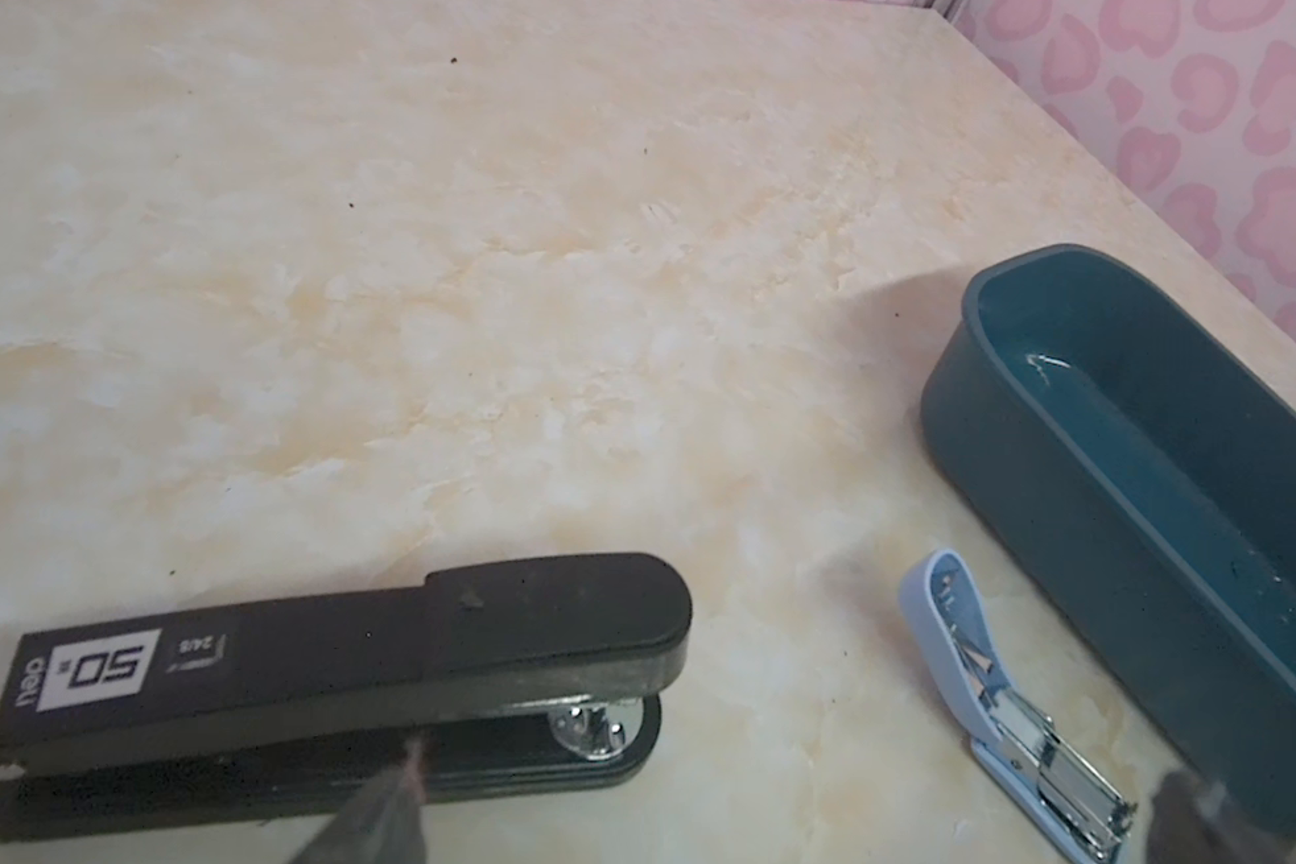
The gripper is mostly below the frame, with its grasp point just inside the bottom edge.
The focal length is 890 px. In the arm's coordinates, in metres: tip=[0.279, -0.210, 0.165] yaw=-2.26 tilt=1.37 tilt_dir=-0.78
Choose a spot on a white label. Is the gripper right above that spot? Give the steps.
White label: pixel (100, 676)
Going straight down, the gripper lands: below the picture
Error right in the picture ≈ -0.099 m
Error up in the picture ≈ 0.061 m
Picture right, in the arm's axes = (cos(yaw), sin(yaw)) = (cos(-2.26), sin(-2.26)) = (-0.636, -0.772)
Picture up, in the arm's axes = (-sin(yaw), cos(yaw)) = (0.772, -0.636)
Move = error right × picture right + error up × picture up = -0.099 × (-0.636, -0.772) + 0.061 × (0.772, -0.636) = (0.110, 0.038) m
Target = tip + move = (0.279, -0.210) + (0.110, 0.038) = (0.389, -0.172) m
Length of the move = √(0.110² + 0.038²) = 0.116 m
Lined up (within 0.02 m)? 0.116 ≥ 0.02, so no
